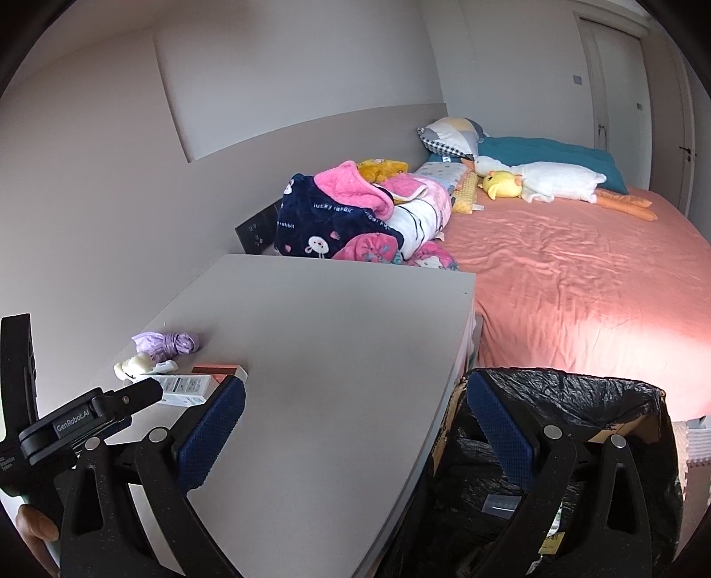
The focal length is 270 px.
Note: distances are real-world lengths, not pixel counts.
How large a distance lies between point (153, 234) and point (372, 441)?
48.8 centimetres

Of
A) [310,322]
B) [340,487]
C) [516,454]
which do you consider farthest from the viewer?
[310,322]

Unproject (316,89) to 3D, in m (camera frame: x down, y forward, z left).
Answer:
(-0.661, 0.667, 0.125)

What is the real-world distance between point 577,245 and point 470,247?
439 mm

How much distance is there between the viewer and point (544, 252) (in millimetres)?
749

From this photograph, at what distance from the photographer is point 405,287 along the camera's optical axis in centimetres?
31.3

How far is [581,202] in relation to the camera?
954 mm

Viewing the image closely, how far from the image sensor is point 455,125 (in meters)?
1.445

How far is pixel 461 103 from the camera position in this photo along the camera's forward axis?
6.411 feet

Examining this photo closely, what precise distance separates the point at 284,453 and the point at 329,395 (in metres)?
0.064

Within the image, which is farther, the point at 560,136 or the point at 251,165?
the point at 560,136

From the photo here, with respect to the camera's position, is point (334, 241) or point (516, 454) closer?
point (516, 454)

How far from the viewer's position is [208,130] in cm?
42.7

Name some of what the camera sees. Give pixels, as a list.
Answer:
- black-lined trash bin [623,401]

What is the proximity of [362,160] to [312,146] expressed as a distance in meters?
0.305

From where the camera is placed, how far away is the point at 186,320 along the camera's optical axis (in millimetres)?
375

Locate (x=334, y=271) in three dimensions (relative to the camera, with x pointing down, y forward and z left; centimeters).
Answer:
(-3.9, 37.6, 3.0)

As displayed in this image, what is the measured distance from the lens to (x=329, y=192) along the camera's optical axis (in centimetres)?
54.1
